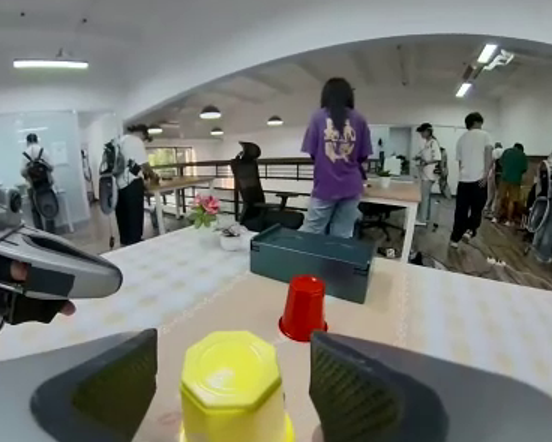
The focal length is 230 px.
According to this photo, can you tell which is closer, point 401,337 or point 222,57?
point 401,337

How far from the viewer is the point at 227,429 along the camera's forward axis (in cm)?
7.7

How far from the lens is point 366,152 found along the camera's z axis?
1.474 m

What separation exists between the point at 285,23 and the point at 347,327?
9.012 feet

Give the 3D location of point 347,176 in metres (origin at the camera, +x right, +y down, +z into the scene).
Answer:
(0.476, -0.296, 1.492)

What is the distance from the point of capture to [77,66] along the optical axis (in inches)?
87.48

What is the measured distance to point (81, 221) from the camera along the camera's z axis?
131.21 inches

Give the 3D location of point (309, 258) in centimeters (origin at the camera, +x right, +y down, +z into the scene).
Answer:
(6.3, 6.9, 41.7)

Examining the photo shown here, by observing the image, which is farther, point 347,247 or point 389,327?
point 347,247

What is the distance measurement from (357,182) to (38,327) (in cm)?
167.1

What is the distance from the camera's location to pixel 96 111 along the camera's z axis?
3.267 meters

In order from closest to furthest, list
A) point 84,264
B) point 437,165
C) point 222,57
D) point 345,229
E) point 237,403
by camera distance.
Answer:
point 237,403 < point 84,264 < point 345,229 < point 222,57 < point 437,165

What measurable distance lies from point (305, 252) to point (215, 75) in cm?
298.6

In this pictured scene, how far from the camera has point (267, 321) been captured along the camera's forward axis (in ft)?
1.116

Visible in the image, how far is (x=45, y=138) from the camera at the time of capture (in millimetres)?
2595

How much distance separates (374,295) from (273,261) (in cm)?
20.5

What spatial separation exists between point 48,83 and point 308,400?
5122 mm

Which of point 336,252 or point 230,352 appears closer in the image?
point 230,352

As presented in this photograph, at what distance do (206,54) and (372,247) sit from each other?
324.4 cm

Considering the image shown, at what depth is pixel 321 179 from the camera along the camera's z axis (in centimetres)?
154.2

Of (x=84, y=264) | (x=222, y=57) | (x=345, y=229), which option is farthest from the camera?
(x=222, y=57)

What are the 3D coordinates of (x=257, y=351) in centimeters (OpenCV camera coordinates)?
(-0.7, 6.2, 9.9)

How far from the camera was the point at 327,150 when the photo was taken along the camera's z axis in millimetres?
1462
